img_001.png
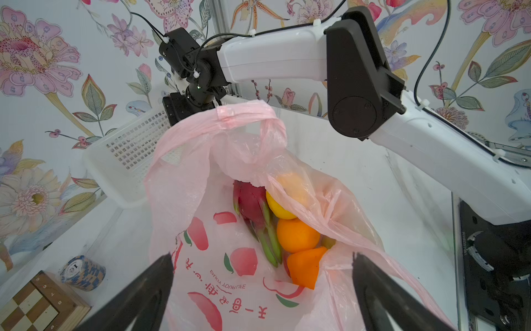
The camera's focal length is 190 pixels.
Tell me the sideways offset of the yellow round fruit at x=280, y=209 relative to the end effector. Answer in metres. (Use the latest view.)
0.03 meters right
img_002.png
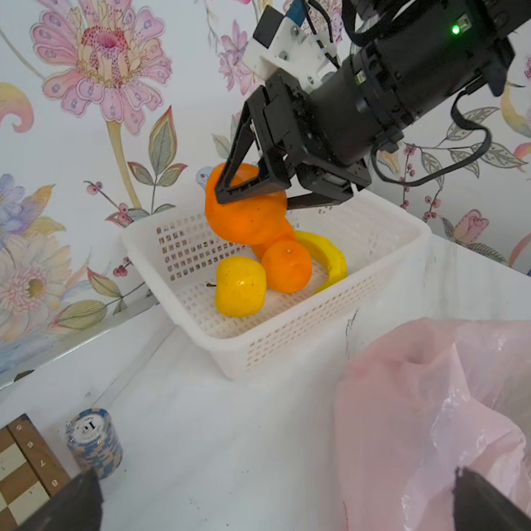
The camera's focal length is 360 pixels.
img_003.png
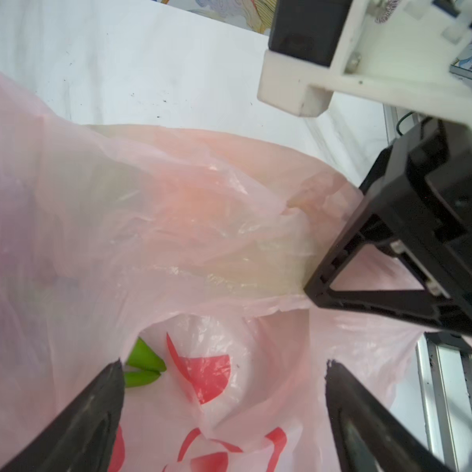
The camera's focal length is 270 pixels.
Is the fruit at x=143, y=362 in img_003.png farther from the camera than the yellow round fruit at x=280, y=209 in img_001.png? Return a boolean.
False
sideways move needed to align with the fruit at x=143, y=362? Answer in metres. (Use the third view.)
0.05 meters left
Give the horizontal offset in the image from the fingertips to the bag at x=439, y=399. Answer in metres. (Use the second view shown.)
0.10 meters right
